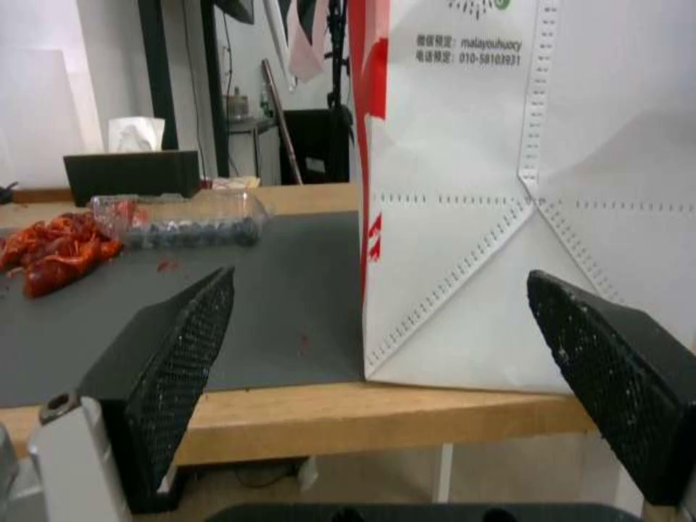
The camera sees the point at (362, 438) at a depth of 213 mm.
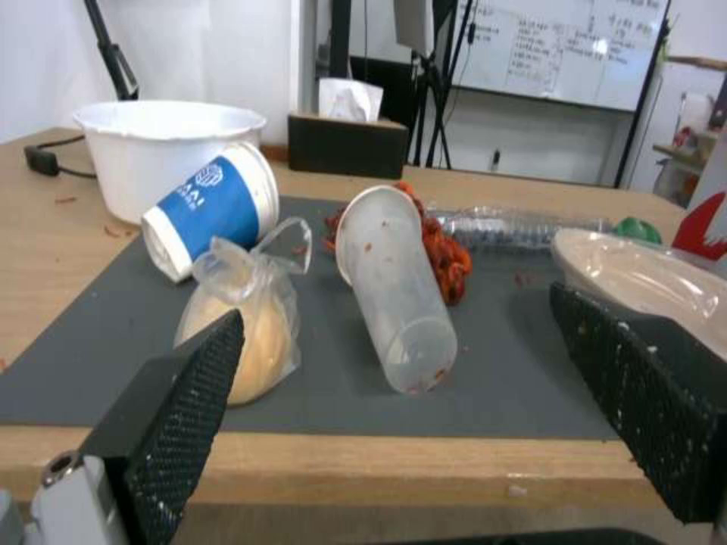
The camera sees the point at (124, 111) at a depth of 519 mm.
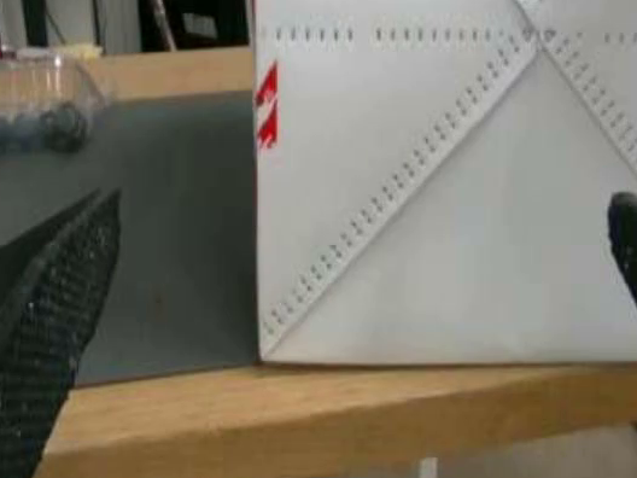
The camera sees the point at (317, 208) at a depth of 199 mm.
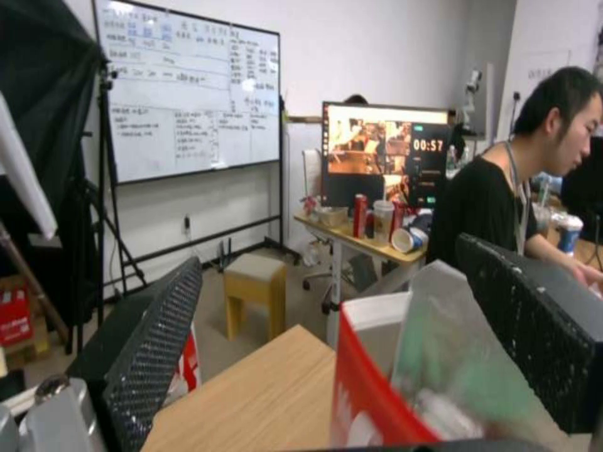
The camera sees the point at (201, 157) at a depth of 2384 mm.
